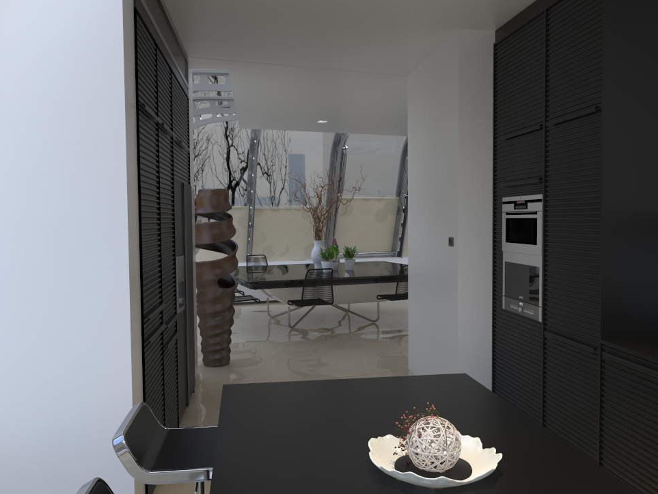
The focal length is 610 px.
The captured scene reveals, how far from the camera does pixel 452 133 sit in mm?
4637

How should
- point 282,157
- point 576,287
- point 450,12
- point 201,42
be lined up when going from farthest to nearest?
point 282,157 → point 201,42 → point 450,12 → point 576,287

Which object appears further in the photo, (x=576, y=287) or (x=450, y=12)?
(x=450, y=12)

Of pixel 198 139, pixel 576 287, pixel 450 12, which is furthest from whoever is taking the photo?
pixel 198 139

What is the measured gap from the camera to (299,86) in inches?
251

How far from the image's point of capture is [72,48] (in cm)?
271

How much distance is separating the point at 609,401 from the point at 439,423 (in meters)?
2.01

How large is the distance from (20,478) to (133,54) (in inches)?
80.7

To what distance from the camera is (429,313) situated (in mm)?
5329

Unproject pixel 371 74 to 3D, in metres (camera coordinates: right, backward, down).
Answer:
(0.41, -5.86, -1.67)

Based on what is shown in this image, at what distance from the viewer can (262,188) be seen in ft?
35.9

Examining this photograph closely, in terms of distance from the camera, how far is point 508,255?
4313 mm

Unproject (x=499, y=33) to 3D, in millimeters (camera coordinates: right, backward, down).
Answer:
(1250, -4449, -1564)

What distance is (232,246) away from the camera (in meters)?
6.42

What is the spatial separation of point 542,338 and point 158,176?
2579mm

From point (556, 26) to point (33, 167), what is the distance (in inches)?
118

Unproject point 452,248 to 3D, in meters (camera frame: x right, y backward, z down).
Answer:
(0.95, -4.67, 0.01)

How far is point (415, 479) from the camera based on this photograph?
1438 mm

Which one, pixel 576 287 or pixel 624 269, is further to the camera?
pixel 576 287

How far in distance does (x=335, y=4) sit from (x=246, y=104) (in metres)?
3.56

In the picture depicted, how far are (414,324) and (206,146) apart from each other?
5903 millimetres

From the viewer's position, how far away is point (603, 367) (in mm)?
3209
